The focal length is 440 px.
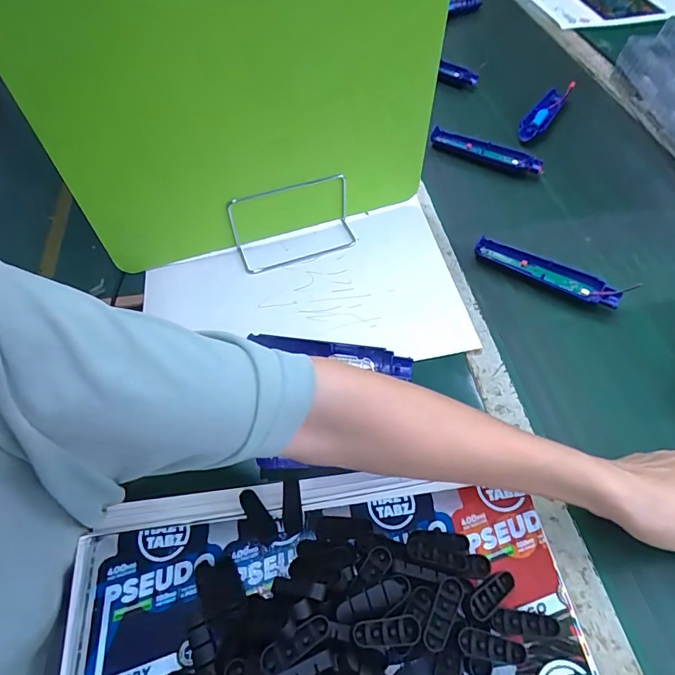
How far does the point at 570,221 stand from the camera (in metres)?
0.619

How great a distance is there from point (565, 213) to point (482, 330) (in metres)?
0.263

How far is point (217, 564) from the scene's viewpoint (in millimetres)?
357

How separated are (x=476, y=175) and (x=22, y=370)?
65.5 centimetres

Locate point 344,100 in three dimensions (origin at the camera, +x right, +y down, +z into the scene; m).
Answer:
(0.007, -0.238, 0.445)

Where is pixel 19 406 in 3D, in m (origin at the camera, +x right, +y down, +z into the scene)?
(-0.151, 0.033, 0.211)

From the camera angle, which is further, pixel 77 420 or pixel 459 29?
pixel 459 29

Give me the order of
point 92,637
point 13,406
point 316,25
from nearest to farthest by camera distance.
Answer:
point 13,406 < point 316,25 < point 92,637

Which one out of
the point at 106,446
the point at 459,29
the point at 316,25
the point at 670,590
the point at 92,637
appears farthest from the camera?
the point at 459,29

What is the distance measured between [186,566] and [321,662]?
0.445 ft

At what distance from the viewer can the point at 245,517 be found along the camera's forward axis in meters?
0.381

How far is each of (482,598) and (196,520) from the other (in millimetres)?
237

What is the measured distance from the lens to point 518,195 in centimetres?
65.8

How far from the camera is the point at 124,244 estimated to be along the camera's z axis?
63.9 cm

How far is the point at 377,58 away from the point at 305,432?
1.105 feet

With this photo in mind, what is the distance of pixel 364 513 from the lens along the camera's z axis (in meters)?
0.386

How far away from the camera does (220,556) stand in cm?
36.1

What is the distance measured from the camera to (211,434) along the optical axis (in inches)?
10.02

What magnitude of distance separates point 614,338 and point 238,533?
0.455 meters

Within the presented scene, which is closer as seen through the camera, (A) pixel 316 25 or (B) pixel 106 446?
(B) pixel 106 446

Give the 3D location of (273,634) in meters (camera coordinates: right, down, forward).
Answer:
(-0.042, 0.196, 0.292)

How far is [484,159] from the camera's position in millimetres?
684

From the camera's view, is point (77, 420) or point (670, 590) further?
point (670, 590)
